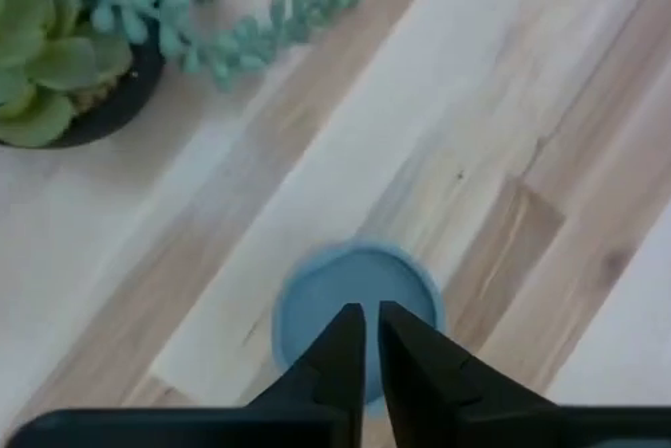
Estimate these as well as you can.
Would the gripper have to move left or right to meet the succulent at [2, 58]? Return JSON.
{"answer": "left"}
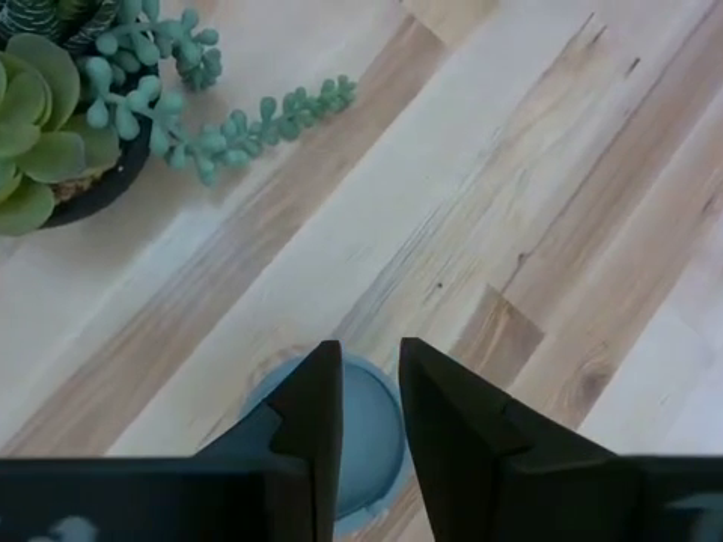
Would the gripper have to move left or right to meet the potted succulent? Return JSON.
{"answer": "left"}
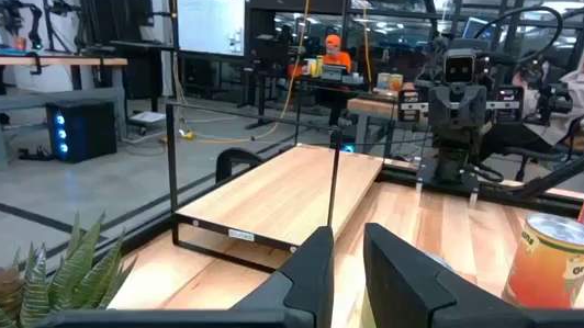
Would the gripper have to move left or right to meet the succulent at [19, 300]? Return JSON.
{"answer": "left"}
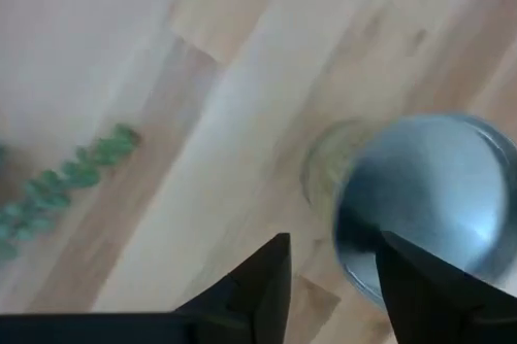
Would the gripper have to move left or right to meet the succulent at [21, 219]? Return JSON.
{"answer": "left"}
